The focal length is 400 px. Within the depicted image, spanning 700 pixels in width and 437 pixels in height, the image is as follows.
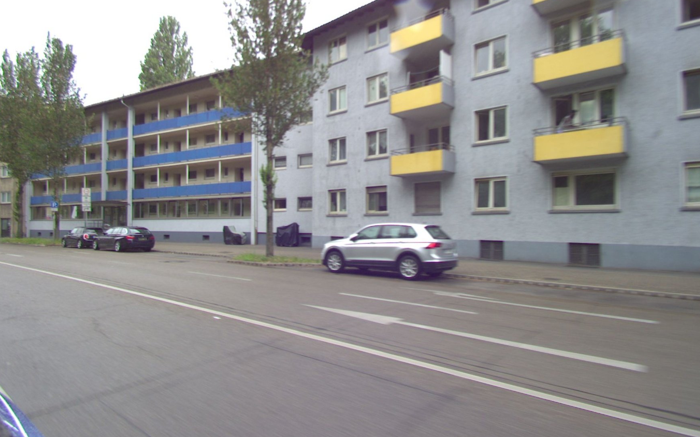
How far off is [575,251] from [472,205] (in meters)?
4.03

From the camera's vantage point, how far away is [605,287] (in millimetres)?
10224

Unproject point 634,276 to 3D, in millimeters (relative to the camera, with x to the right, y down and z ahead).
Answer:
(8198, 1613, 11982)

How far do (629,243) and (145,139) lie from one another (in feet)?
111

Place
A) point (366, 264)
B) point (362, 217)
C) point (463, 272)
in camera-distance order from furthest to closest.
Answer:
point (362, 217) > point (463, 272) > point (366, 264)

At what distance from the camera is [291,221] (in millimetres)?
25280

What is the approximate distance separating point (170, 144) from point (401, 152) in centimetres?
2256

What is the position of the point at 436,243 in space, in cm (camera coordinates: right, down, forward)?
(236, 67, 1109)

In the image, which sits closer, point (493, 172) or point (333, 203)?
point (493, 172)

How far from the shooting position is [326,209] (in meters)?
22.1

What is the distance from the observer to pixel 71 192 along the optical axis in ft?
131

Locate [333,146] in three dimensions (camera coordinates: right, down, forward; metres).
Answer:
(-0.92, -3.90, 22.32)

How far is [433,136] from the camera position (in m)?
19.2

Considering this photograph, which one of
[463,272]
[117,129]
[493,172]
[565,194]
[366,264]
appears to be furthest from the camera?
[117,129]

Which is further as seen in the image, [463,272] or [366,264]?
[463,272]

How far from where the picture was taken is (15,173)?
33838mm

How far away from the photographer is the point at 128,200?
33.1 metres

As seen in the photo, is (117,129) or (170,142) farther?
(117,129)

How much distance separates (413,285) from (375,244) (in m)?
1.77

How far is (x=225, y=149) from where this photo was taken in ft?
92.4

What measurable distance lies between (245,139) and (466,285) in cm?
2235

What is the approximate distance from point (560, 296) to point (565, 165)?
690cm

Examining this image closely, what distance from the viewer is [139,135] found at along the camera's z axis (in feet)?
108
